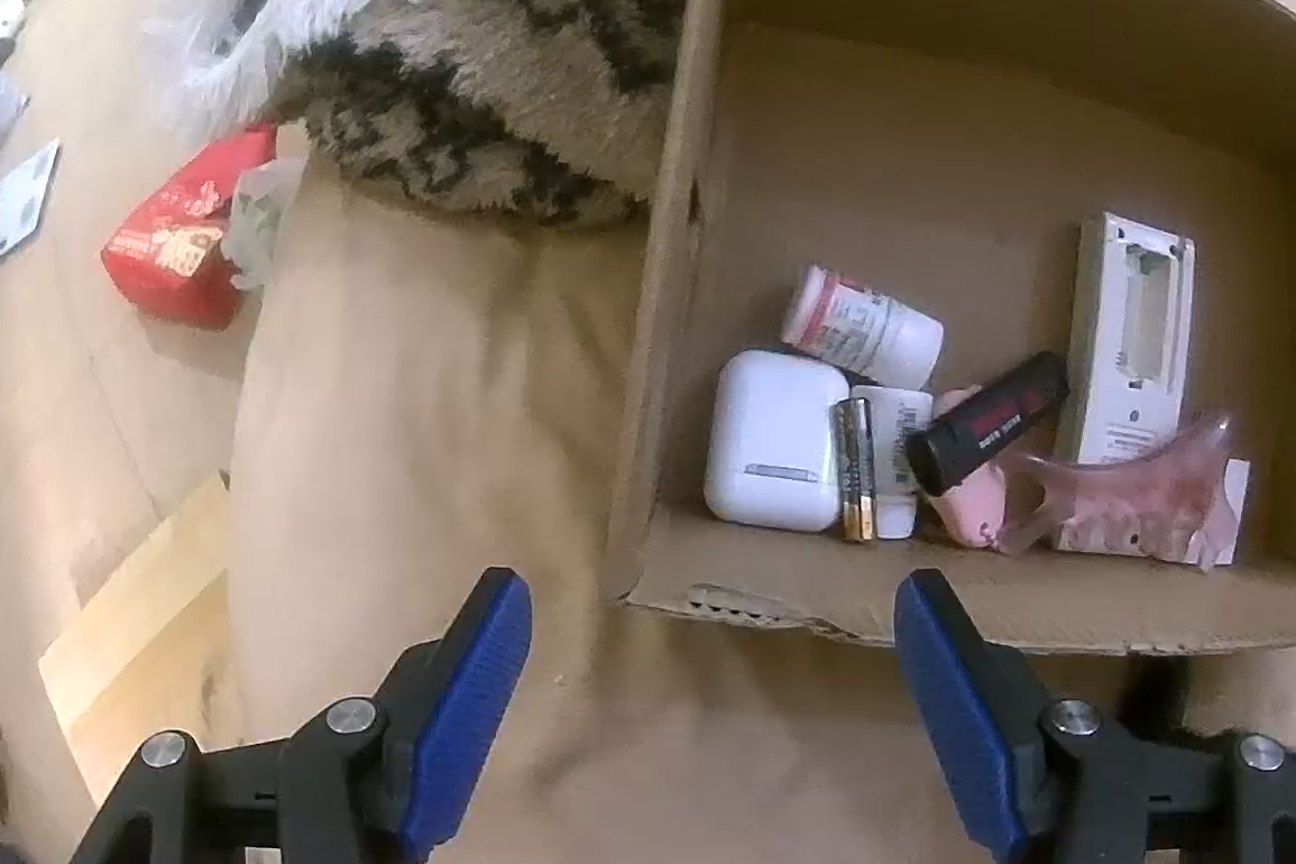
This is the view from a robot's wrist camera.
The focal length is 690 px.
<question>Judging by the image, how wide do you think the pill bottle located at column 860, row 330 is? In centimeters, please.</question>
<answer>2.6</answer>
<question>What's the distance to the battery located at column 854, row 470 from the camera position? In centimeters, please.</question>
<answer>20.2</answer>
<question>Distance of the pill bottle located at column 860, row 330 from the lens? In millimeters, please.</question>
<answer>204</answer>
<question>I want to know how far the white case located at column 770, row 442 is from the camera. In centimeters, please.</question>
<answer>20.3</answer>
